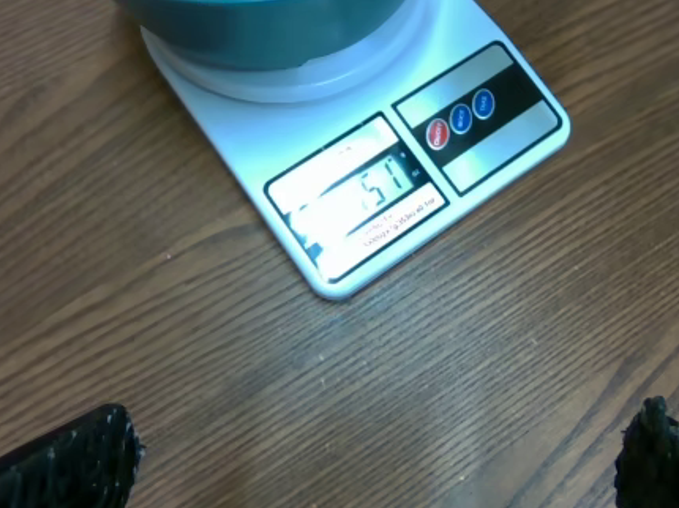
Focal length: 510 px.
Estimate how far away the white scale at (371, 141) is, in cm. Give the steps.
Physical span ≈ 15.2 cm
Opposite edges: (233, 173), (476, 3)
Span in the image = √((476 - 233)² + (173 - 3)²) = 297 px
Distance = focal length · physical span / span in the image = 510 · 15.2 / 297 = 26.1 cm
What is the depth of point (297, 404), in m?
0.226
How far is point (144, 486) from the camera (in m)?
0.214
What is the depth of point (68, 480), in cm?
7.7
